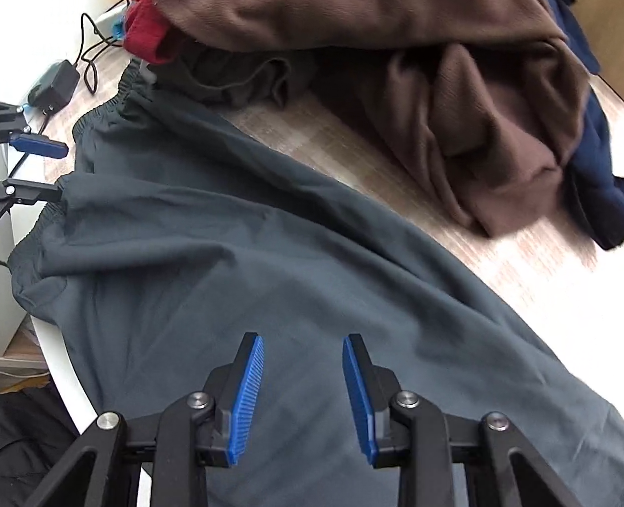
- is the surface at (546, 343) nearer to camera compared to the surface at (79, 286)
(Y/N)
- Y
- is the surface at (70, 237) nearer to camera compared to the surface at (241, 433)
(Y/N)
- N
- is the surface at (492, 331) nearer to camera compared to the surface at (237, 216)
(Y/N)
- Y
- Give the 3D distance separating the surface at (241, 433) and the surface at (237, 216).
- about 0.151 m
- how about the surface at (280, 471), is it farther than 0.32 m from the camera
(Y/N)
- N
